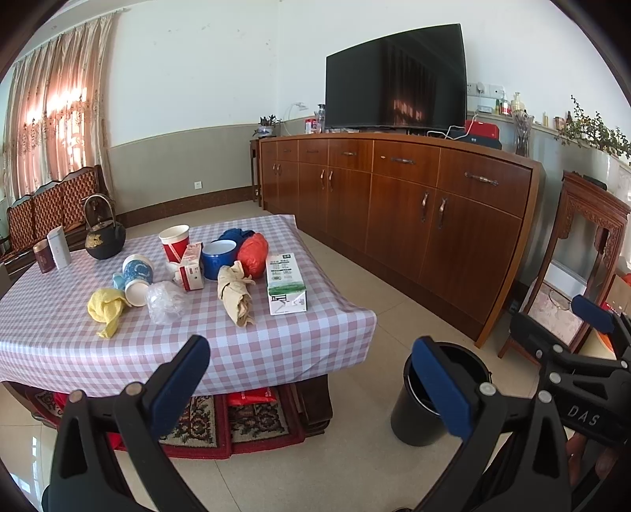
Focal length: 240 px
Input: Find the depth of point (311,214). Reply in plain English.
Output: Point (311,214) is at a depth of 1725 mm.
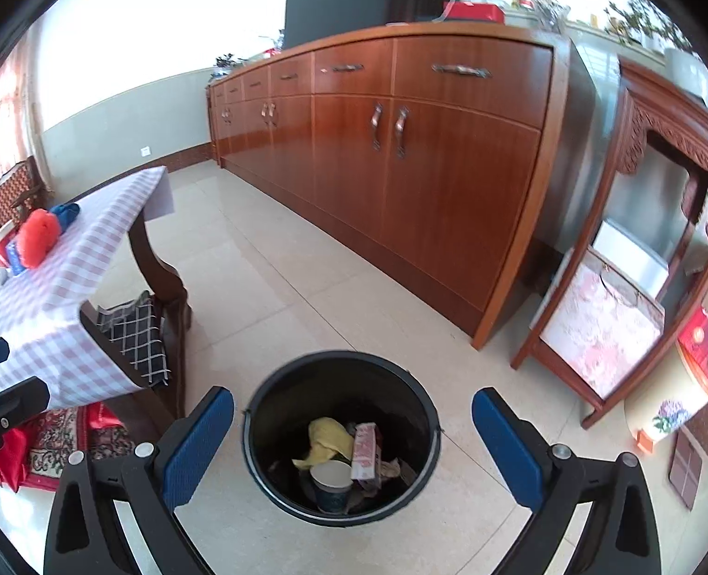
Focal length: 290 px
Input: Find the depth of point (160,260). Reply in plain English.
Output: Point (160,260) is at a depth of 635 mm.
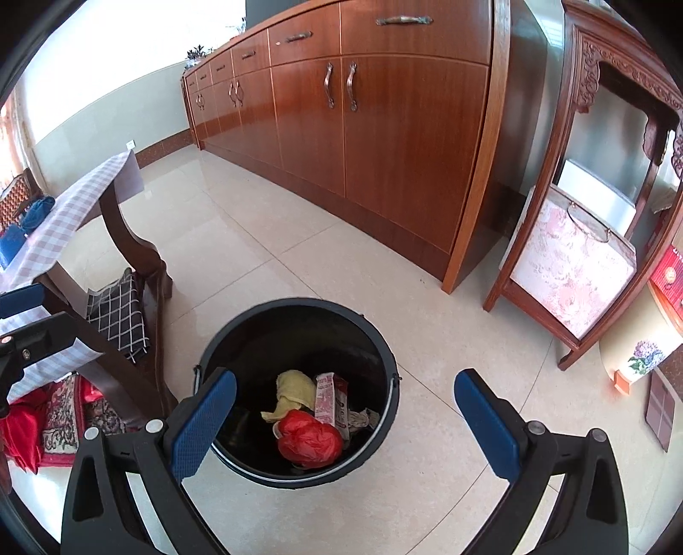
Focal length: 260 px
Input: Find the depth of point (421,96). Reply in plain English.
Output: Point (421,96) is at a depth of 408 mm.
